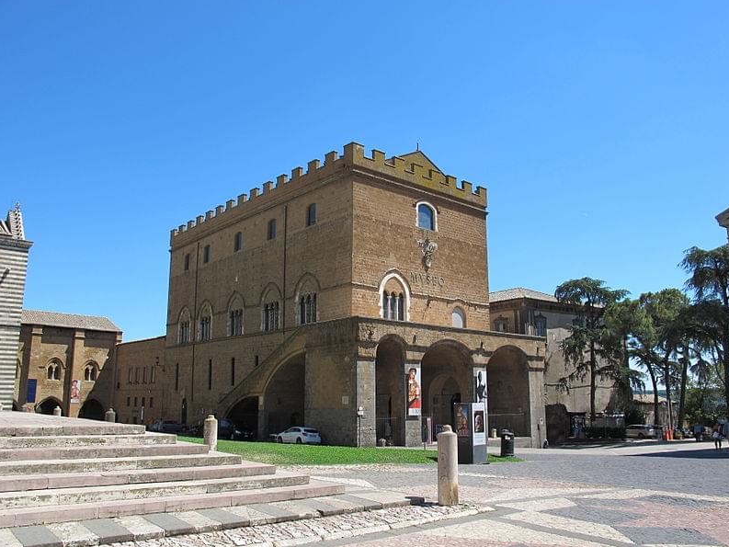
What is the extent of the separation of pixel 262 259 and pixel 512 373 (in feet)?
54.4

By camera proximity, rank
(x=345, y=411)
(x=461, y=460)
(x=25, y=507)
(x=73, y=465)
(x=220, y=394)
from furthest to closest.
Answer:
(x=220, y=394) > (x=345, y=411) > (x=461, y=460) > (x=73, y=465) > (x=25, y=507)

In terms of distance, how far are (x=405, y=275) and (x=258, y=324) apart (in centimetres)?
1028

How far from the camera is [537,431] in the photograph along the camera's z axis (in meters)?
34.5

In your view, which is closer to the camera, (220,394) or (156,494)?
(156,494)

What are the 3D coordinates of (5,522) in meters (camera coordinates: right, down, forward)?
(-4.18, 2.90, 7.51)

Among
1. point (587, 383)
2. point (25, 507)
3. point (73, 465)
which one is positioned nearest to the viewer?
point (25, 507)

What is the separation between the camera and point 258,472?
11.1m

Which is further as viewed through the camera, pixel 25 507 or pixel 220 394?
pixel 220 394

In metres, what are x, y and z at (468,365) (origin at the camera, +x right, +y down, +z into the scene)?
(5.32, 4.71, 32.94)

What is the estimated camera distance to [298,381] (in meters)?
34.5

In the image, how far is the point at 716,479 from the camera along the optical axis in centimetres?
1625

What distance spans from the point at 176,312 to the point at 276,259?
14107 millimetres

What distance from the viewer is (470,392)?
3266cm

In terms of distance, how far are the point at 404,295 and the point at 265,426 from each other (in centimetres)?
1013

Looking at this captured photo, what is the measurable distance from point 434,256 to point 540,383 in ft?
30.0

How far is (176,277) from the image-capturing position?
50.0 m

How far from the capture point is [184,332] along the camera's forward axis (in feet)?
158

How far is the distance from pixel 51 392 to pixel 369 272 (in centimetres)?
3378

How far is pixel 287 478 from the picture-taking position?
35.7 ft

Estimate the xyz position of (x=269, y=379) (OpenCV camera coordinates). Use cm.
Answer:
(-492, 549, 3345)

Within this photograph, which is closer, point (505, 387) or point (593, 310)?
point (505, 387)

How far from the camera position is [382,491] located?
39.1ft
